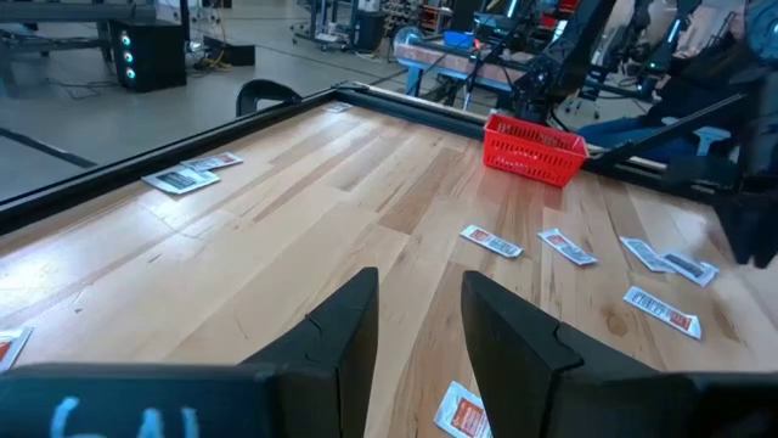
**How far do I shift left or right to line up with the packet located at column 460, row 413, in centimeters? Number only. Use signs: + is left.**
-3.2

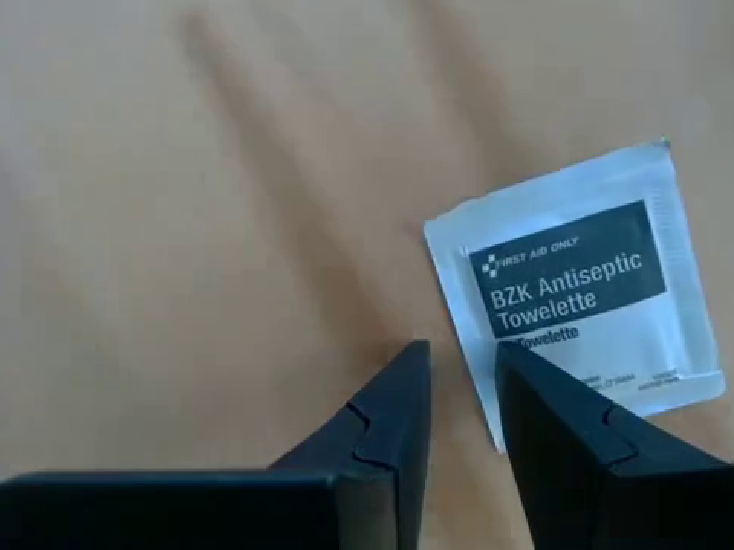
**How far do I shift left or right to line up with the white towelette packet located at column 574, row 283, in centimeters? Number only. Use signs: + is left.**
-1.8

